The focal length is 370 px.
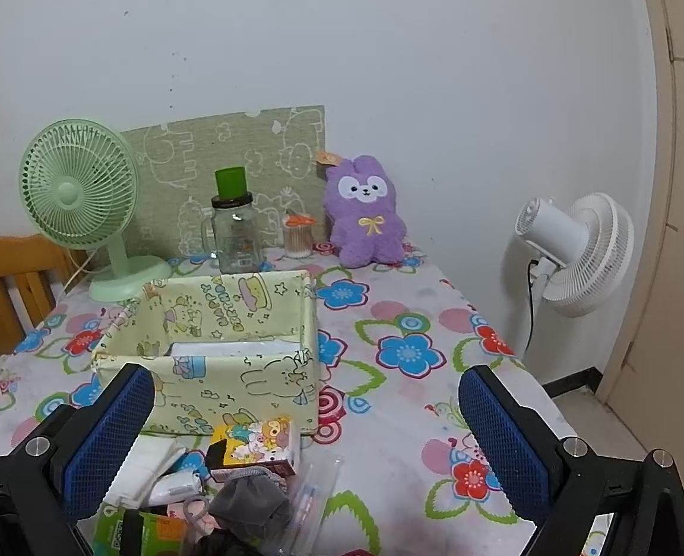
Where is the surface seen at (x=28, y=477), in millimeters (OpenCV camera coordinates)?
(-63, 43, 46)

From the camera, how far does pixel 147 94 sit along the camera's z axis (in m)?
0.57

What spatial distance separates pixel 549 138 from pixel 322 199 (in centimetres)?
59.0

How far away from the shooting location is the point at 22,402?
0.30 metres

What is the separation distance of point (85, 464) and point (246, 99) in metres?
0.69

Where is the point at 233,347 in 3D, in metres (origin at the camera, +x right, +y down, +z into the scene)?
(-0.126, 0.083, 0.412)

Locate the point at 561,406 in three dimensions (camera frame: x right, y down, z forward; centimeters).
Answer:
(85.1, 49.1, 115.7)

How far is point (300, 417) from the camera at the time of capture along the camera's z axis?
0.962 feet

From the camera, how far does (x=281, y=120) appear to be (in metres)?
0.65

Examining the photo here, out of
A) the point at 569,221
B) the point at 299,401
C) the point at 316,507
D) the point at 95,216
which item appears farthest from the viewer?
the point at 569,221

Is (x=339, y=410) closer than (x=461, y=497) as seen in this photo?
No

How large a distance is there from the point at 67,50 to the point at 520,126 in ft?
3.35

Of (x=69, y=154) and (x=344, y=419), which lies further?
(x=69, y=154)

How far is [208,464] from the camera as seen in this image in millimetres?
251

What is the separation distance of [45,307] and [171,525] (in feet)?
2.55

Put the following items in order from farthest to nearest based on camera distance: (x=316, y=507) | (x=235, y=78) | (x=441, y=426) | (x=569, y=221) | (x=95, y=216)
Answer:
1. (x=569, y=221)
2. (x=235, y=78)
3. (x=95, y=216)
4. (x=441, y=426)
5. (x=316, y=507)

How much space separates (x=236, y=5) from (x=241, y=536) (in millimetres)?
779

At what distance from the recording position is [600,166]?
814 mm

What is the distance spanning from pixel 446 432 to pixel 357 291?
289 millimetres

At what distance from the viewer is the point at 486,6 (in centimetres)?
59.8

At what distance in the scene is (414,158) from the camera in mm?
727

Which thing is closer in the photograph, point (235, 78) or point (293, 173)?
point (235, 78)

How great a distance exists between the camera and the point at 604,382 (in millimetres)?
1108
